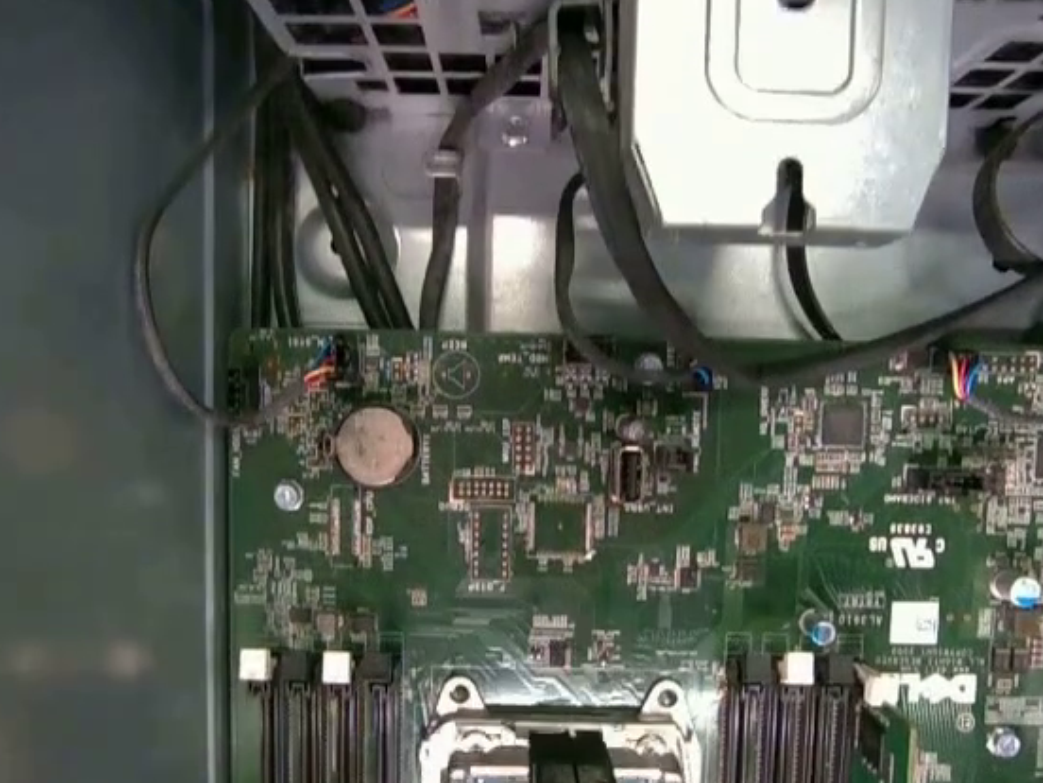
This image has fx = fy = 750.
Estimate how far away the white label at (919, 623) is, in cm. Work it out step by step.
Real size ≈ 1.3 cm
Edges: (890, 623), (938, 623)
Size in pixels = 938 - 890 = 48 px
Depth = focal length * real size / size in pixels = 750 * 1.3 / 48 = 20.3 cm
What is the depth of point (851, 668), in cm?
18.4
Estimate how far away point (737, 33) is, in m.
0.11
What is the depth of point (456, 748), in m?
0.19
